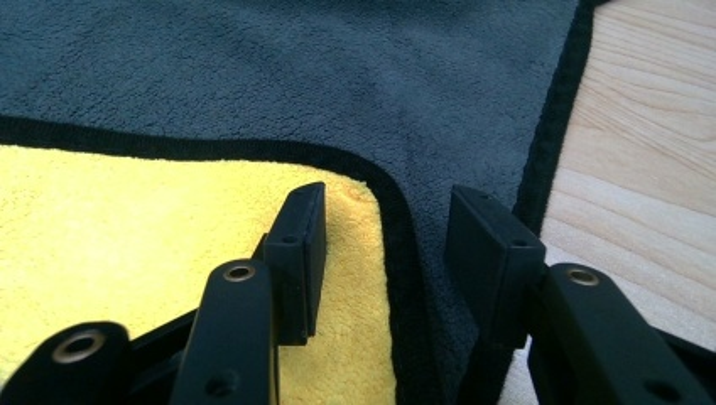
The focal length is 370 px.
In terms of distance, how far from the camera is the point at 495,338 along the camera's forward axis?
0.076 metres

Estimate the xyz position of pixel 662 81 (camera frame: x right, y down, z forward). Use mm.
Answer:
(122, -48, 145)

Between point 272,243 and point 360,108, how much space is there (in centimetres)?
7.2

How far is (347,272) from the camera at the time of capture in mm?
96

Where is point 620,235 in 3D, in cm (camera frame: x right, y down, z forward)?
(8.3, 1.0, 11.4)

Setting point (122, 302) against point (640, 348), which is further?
point (122, 302)

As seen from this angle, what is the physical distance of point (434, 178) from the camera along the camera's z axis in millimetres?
110

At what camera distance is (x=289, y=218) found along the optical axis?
3.24 inches

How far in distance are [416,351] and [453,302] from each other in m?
0.015

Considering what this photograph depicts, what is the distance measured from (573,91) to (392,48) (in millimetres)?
73

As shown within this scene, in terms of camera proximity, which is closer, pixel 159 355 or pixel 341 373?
pixel 159 355

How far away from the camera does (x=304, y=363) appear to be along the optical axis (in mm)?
94

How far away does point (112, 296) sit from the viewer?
0.098m

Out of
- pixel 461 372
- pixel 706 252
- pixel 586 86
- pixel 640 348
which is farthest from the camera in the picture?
pixel 586 86

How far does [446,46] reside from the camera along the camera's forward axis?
152 mm

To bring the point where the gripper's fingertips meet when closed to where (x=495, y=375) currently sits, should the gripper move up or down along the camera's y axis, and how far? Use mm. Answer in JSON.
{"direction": "down", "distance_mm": 33}

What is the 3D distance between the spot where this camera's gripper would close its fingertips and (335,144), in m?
0.032

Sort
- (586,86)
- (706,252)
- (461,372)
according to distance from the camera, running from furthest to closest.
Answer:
(586,86)
(706,252)
(461,372)

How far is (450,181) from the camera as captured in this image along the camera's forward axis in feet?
0.359

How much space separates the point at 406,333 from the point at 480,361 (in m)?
0.018

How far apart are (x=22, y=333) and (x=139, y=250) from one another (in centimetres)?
3.3

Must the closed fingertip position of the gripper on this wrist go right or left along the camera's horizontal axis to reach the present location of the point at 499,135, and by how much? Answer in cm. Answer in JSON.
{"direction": "right", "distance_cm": 3.7}

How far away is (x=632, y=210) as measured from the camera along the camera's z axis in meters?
0.119

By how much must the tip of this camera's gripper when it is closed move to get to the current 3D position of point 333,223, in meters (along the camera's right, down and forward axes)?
(-0.016, -0.001, -0.009)

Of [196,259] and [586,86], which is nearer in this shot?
[196,259]

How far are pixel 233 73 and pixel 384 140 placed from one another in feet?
0.232

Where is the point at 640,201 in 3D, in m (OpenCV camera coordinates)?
(0.093, 0.000, 0.120)
